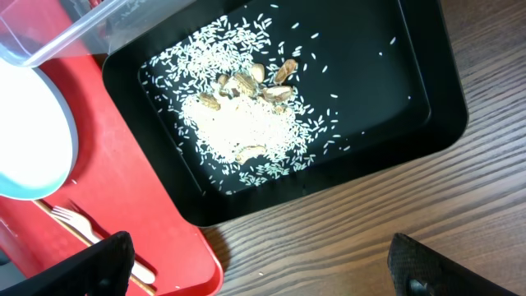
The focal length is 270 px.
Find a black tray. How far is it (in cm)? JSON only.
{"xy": [400, 104], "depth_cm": 24.3}
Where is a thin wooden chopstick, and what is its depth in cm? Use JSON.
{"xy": [41, 205], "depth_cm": 34.0}
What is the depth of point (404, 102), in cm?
24.2
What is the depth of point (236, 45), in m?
0.247
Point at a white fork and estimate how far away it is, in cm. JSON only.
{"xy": [68, 216], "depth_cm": 34.4}
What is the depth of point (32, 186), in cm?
34.1
